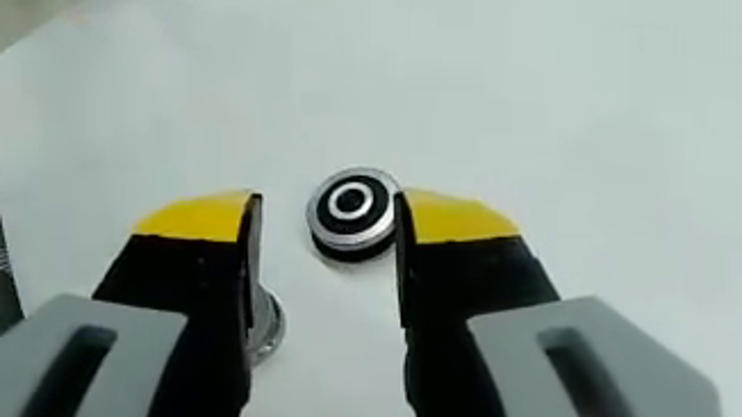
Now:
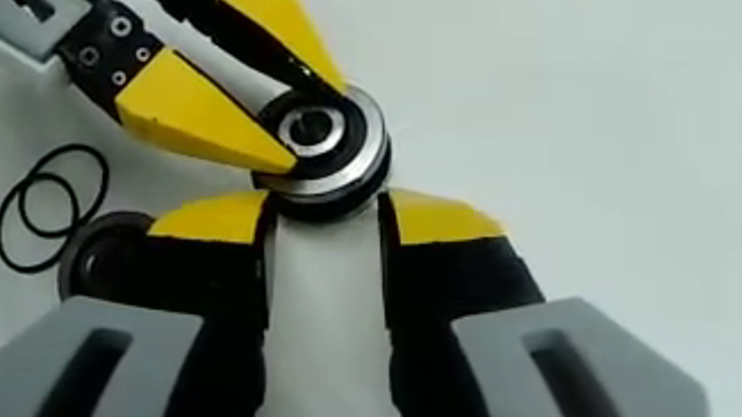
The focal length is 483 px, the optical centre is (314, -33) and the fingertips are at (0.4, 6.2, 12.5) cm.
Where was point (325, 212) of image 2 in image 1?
[357, 256]
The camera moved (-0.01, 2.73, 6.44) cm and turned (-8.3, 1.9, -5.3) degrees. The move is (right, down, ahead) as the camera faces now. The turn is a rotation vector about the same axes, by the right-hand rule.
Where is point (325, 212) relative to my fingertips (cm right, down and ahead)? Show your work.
Same point in image 1: (357, 256)
Lens distortion: too large to triangulate
Estimated depth ~ 12.3 cm
Right of the camera ~ 0.3 cm
Down from the camera ~ 6.9 cm
From the fingertips = (right, down, depth) - fingertips = (0.3, 6.9, 12.3) - (0.4, 6.2, 12.5) = (-0.1, 0.7, -0.2) cm
Would the fingertips close on that exact spot? yes
